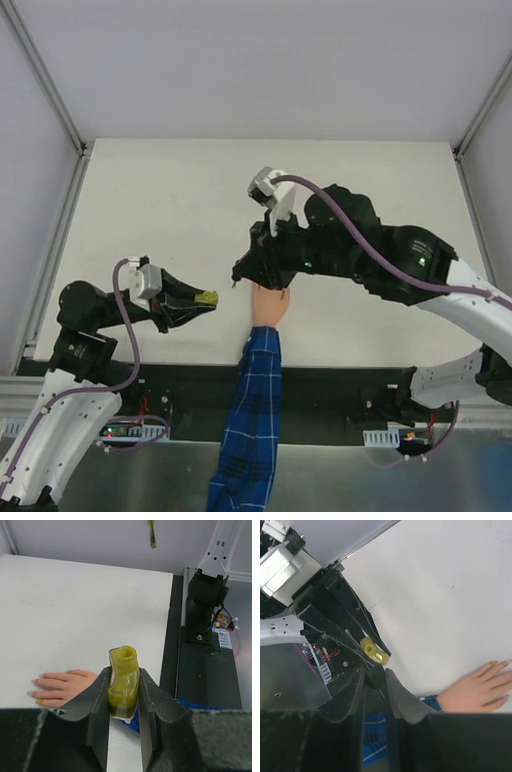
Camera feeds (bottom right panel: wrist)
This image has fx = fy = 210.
1. distance camera the point at (314, 605)
The point at (314, 605) lies at roughly 23.4 centimetres from the camera.
2. how far away is the black brush cap @ (376, 677) from the camera in this shot
In this image, the depth of the black brush cap @ (376, 677) is roughly 13.5 centimetres.
3. Tell me if the point at (400, 717) is nearer to the camera than 5 centimetres.
no
